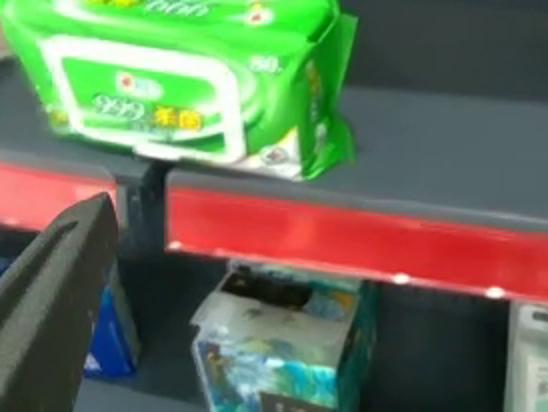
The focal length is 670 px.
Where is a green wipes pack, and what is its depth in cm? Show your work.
Pixel: (175, 61)
Edges: (9, 42), (340, 85)
Apparent span = √((340 − 9)² + (85 − 42)²) = 334 px
True span ≈ 19.1 cm
Depth = focal length × true span ÷ apparent span = 670 × 19.1 ÷ 334 = 38.3 cm
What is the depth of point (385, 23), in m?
0.573
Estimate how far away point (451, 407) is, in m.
0.751
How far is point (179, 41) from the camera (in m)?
0.343
